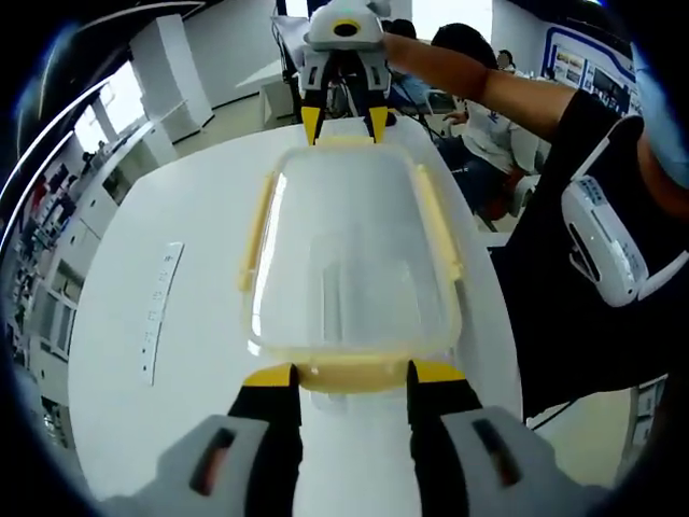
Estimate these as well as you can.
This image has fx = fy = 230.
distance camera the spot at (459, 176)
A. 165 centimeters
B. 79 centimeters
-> B. 79 centimeters
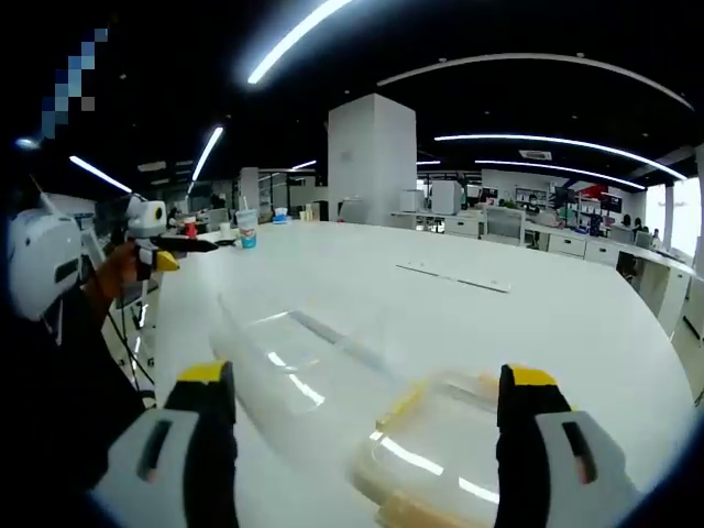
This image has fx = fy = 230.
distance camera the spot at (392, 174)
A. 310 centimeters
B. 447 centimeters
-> A. 310 centimeters
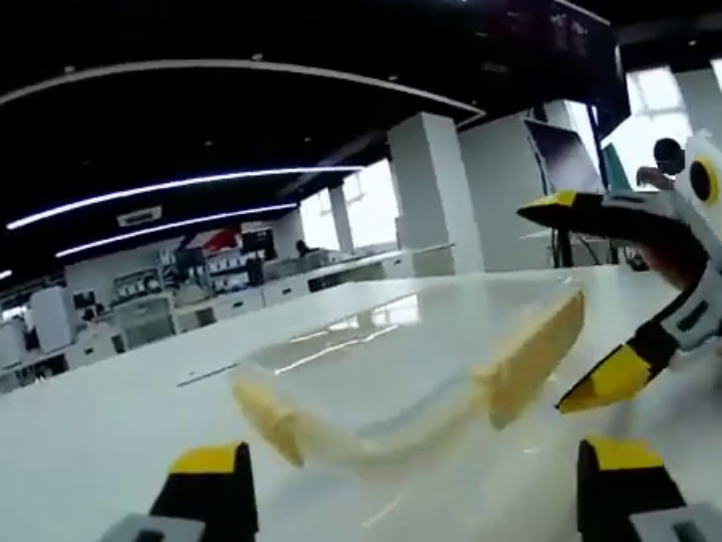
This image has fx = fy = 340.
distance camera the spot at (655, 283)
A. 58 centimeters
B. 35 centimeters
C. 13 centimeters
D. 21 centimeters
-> B. 35 centimeters
